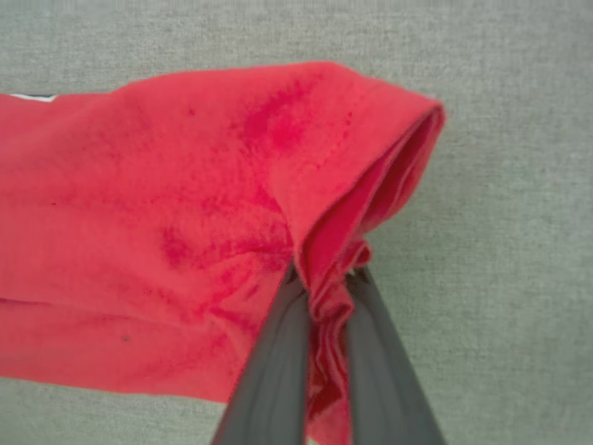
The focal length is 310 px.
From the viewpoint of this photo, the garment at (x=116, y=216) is 13.2 centimetres away.
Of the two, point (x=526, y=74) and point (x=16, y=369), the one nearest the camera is point (x=526, y=74).
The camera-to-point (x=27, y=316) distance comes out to 15.0 centimetres.
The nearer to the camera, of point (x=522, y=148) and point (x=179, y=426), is point (x=522, y=148).
